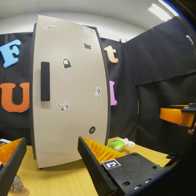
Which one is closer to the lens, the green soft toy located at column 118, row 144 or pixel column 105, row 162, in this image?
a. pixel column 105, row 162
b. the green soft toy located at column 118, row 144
a
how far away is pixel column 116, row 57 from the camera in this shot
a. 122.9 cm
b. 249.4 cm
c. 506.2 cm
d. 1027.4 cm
a
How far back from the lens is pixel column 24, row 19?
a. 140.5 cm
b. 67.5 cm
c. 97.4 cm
c
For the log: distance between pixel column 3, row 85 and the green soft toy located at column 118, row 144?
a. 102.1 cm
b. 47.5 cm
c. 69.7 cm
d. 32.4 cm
a
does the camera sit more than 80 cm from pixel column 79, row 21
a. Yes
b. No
a
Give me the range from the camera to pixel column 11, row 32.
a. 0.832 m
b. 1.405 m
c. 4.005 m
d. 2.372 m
a
